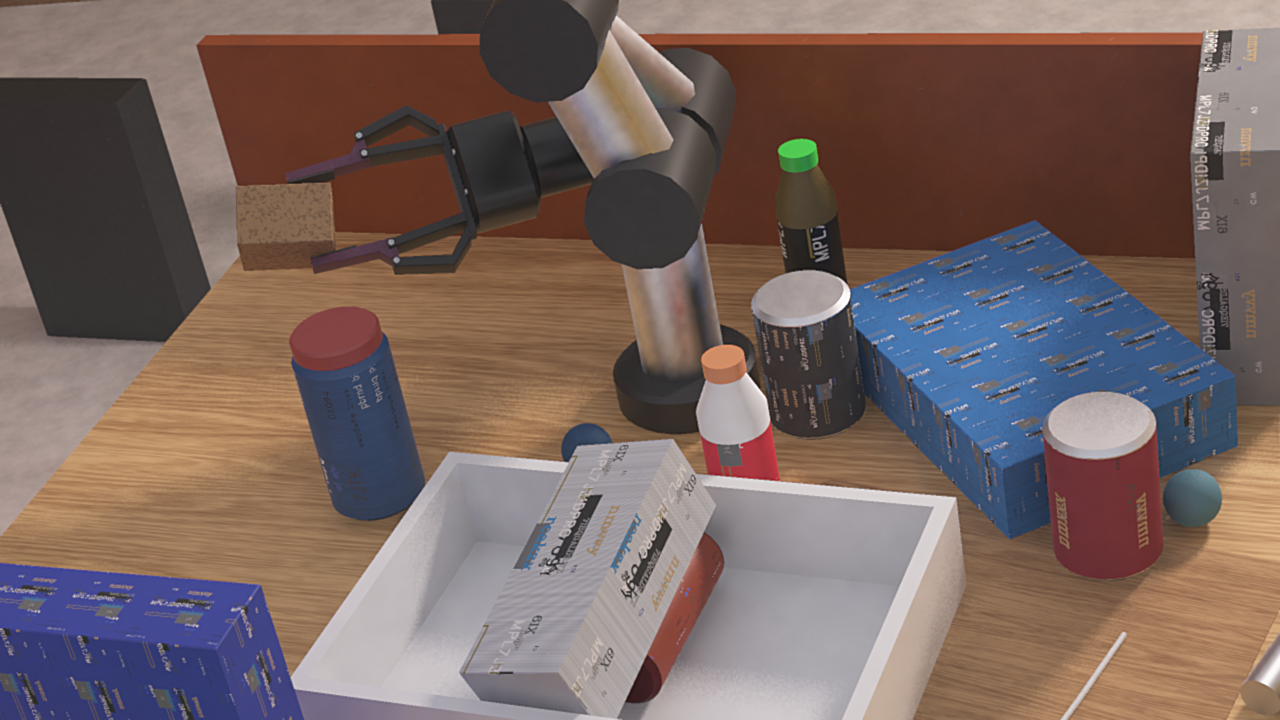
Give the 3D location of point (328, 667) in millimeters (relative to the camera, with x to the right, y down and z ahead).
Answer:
(-205, 203, 1583)

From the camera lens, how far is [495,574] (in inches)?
68.40

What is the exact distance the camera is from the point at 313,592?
69.37 inches

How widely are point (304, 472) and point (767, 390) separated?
0.375m

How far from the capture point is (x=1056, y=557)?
164.4cm

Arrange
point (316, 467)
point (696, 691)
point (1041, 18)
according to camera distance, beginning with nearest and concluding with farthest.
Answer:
point (696, 691)
point (316, 467)
point (1041, 18)

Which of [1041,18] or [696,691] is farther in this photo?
[1041,18]

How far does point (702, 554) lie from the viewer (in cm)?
164.4

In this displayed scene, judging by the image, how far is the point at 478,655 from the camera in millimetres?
1515

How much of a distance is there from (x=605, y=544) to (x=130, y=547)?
1.592ft

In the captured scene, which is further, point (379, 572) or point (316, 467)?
point (316, 467)

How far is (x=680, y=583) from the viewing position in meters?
1.617

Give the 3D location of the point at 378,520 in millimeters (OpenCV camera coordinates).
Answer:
(-199, 122, 1824)

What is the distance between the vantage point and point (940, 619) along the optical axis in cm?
158.7

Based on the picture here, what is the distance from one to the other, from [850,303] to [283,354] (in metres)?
0.536

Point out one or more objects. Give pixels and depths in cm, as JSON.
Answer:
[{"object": "jar", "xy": [356, 413], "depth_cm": 176.6}]

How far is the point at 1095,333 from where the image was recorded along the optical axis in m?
1.760

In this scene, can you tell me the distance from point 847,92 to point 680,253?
0.897 ft
